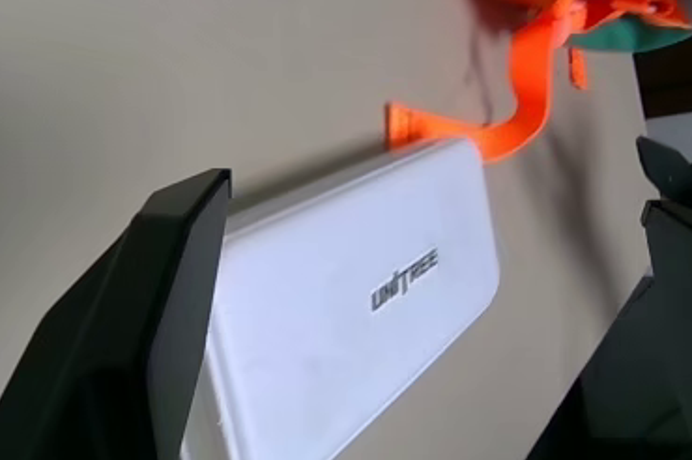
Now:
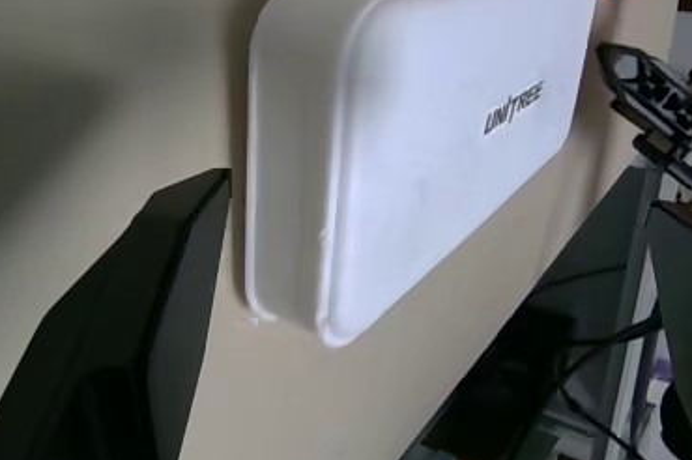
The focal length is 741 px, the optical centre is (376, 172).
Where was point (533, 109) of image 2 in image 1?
[434, 274]
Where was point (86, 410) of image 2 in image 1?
on the gripper
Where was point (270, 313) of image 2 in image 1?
out of view
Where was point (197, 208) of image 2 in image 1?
on the gripper
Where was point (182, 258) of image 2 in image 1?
on the gripper
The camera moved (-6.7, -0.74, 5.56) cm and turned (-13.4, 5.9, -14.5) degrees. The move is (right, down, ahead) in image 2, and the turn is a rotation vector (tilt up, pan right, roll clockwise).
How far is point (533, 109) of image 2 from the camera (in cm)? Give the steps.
Match in image 1: (434, 274)
Lens distortion: small
Without the rotation = (434, 274) rotated by (13.4, -5.9, 14.5) degrees = (353, 103)
Shift in x = 353 − 533 = -180 px
Pixels from centre = 353 − 376 = -23 px
Depth = (focal length × move right − pixels from centre × move ahead) / shift = (741 × (-6.7) − (-23) × 5.56) / (-180) = (-4964.7 − (-127.88)) / (-180) = -4836.82 / (-180) = 26.9 cm
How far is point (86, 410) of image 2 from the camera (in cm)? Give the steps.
Match in image 1: it moves with the camera, so can't triangulate
Estimated depth ≈ 7.8 cm
